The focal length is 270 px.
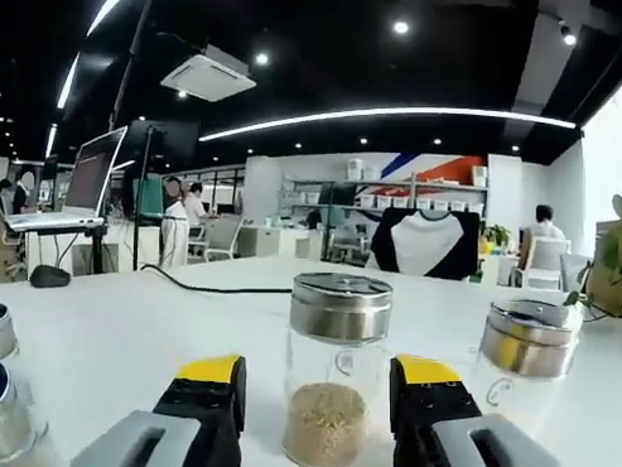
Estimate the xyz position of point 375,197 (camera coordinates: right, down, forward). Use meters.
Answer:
(1.220, -0.688, 4.953)

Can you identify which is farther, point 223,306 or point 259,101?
point 259,101

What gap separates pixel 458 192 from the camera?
4155mm

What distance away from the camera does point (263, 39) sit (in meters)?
2.45

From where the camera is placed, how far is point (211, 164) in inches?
225.70

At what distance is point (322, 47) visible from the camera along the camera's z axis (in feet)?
8.43

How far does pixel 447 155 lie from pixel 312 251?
3.10 metres

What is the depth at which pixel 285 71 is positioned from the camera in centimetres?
312.9

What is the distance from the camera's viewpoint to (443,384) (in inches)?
2.97

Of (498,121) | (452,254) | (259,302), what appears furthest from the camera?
(498,121)

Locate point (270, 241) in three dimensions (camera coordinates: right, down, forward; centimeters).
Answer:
(-51.6, 10.4, 339.3)

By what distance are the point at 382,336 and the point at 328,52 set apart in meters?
3.37

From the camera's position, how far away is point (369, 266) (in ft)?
3.56

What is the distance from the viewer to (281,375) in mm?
236

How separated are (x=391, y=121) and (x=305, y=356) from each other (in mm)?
4890

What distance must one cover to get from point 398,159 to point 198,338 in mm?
5227

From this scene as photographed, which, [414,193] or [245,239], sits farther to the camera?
[414,193]

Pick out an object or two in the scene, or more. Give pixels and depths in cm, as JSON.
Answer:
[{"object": "upright seasoning bottle", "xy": [333, 372], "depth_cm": 11.8}, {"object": "white table", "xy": [144, 328], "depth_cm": 28.1}]
